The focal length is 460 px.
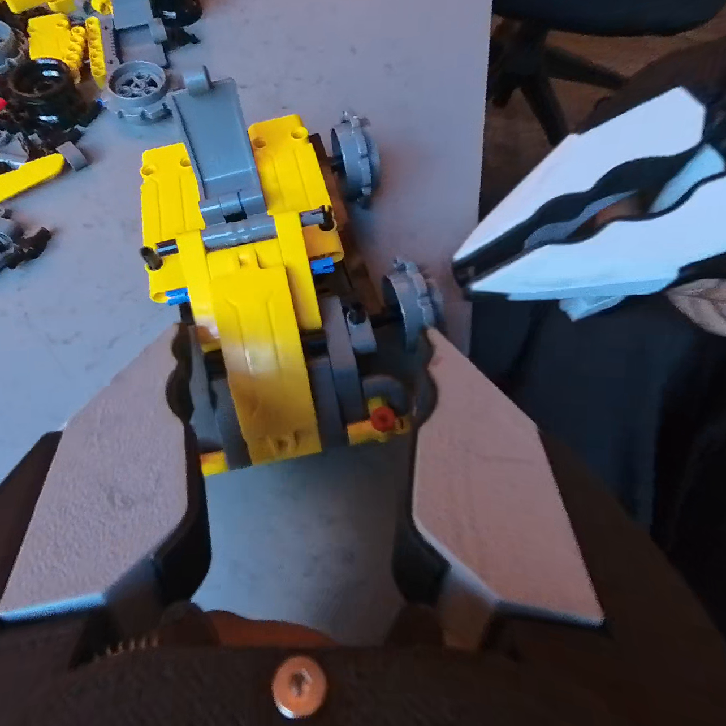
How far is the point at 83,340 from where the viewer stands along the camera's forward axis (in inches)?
6.89

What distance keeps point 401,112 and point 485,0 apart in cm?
11.9

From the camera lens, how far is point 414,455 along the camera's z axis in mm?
87

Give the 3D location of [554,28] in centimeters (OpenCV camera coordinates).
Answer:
(30.9, -56.2, 82.6)

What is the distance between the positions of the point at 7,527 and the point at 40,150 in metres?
0.22

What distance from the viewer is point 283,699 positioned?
4.9cm

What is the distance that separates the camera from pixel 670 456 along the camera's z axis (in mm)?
262

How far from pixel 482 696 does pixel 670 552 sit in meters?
0.24

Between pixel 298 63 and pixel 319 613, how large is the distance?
0.919 feet

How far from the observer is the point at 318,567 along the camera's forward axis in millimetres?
152

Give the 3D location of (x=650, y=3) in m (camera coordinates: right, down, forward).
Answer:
(0.429, -0.553, 0.778)

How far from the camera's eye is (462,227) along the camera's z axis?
22.3 cm

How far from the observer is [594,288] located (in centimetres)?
16.8

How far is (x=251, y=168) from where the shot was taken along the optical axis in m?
0.16

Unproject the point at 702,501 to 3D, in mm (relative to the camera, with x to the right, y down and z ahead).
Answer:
(155, 65, 238)

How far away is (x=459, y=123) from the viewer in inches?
9.93
